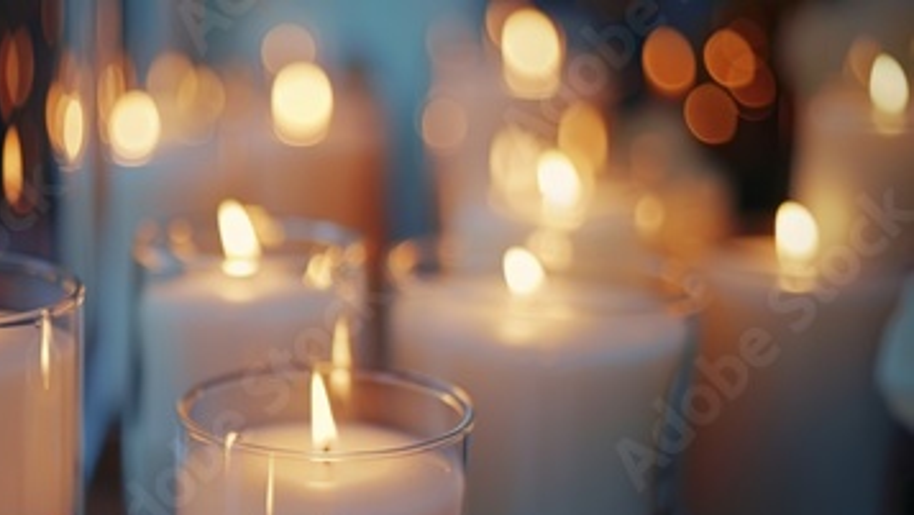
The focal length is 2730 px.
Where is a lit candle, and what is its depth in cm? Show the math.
Pixel: (226, 331)
Endpoints: (129, 511), (300, 237)
Span in the image = √((300 - 129)² + (511 - 237)²) = 323 px
True span ≈ 10.2 cm
Distance = focal length × true span / span in the image = 2730 × 10.2 / 323 = 86.2 cm
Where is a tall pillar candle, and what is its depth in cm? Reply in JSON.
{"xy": [792, 429], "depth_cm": 90.4}
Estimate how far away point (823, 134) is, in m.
0.97
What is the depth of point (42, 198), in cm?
89.2
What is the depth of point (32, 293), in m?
0.81
